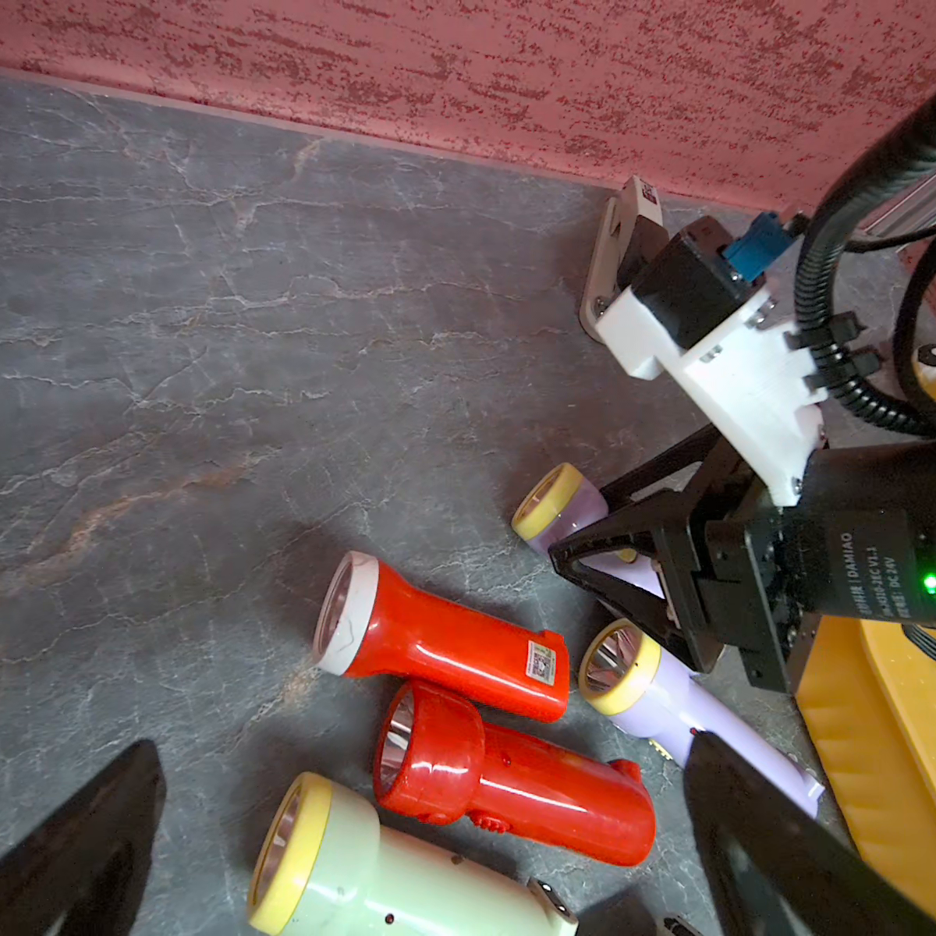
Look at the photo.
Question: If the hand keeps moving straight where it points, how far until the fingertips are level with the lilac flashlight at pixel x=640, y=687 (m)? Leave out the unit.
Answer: 0.108

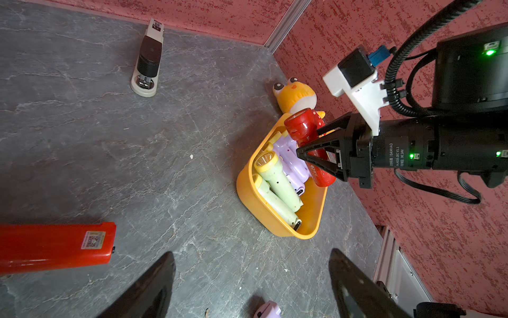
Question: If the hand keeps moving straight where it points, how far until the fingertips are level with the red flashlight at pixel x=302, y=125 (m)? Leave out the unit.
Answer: 0.197

